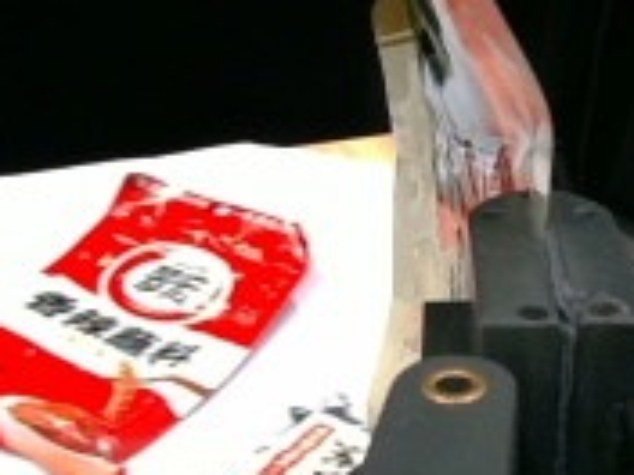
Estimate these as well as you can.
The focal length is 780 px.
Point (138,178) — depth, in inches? 23.0in.
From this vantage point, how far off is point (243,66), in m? 1.467m.
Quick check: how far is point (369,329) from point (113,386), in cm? 15.5cm.
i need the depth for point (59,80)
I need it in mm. 1348mm.
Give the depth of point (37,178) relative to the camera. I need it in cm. 63.6cm.
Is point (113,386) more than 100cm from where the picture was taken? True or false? False.
